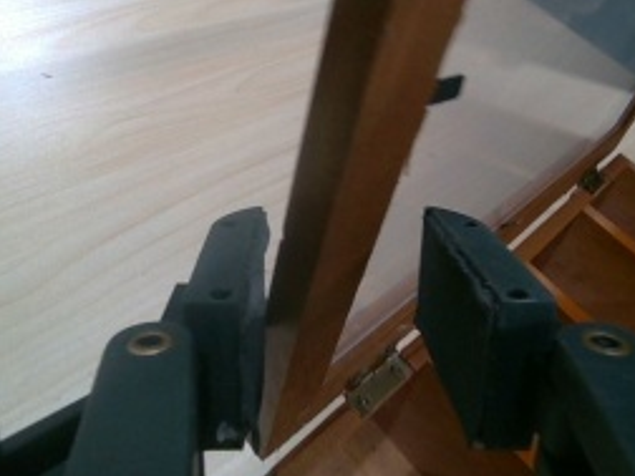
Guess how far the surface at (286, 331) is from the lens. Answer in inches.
3.3 inches.
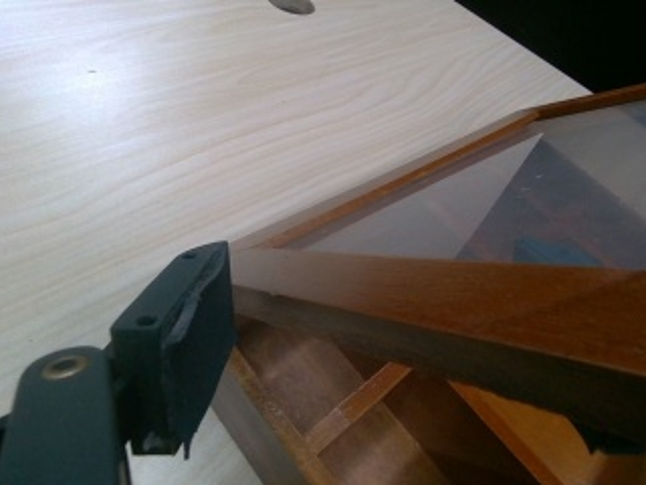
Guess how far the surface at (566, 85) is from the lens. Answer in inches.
19.7 inches.
